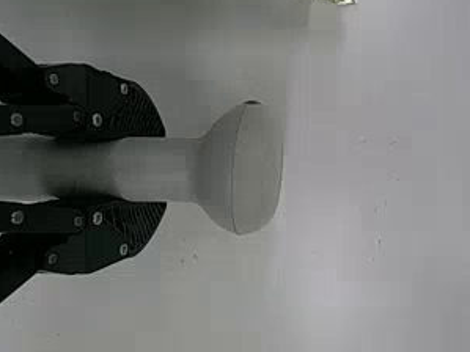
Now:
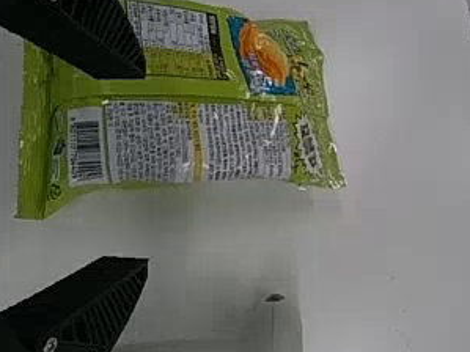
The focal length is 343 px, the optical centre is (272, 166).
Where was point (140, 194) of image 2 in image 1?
out of view
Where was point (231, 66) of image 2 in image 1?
out of view
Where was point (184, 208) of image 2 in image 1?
out of view
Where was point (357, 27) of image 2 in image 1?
out of view
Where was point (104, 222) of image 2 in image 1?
out of view
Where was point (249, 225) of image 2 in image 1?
[224, 36]
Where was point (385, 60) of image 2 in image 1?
out of view
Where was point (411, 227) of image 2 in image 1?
[423, 79]
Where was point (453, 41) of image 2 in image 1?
out of view
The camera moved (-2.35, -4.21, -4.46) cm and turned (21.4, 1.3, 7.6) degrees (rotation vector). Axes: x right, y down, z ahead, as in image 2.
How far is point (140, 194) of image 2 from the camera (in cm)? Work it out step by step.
In image 1: out of view, so can't triangulate
Depth by eye ≈ 25.5 cm
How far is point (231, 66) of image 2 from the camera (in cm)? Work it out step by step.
In image 1: out of view, so can't triangulate
Depth by eye ≈ 25.7 cm
